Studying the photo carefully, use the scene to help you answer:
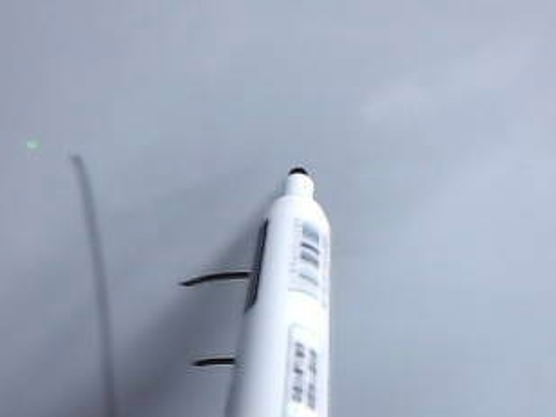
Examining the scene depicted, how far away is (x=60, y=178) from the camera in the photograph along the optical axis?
239 millimetres

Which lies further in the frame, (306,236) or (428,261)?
(428,261)

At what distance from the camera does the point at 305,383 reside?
119 millimetres

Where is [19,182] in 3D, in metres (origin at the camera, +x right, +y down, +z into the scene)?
(-0.074, -0.007, 0.245)

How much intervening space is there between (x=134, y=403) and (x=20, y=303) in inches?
1.87

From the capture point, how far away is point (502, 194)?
0.196 meters

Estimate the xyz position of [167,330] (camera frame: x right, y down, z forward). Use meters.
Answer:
(-0.033, 0.037, 0.249)

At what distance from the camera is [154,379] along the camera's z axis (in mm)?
259

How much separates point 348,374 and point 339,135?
0.236 ft

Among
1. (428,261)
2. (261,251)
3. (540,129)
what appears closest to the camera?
(261,251)

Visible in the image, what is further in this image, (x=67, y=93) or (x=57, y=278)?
(x=57, y=278)

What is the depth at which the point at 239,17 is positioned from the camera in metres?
0.202

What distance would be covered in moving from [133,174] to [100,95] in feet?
0.075

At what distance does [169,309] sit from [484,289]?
9.3 centimetres

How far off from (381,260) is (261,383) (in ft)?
0.339

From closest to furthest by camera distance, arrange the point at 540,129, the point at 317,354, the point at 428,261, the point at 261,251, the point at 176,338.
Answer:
1. the point at 317,354
2. the point at 261,251
3. the point at 540,129
4. the point at 428,261
5. the point at 176,338

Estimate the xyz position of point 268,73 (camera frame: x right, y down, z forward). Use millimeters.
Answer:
(-2, -33, 205)

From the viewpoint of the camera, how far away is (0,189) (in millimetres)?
248

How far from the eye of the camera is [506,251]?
0.202 m

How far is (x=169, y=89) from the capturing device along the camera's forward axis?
216 millimetres

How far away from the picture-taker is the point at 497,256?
203 mm

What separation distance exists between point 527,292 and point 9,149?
0.148 meters

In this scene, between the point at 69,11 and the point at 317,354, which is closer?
the point at 317,354
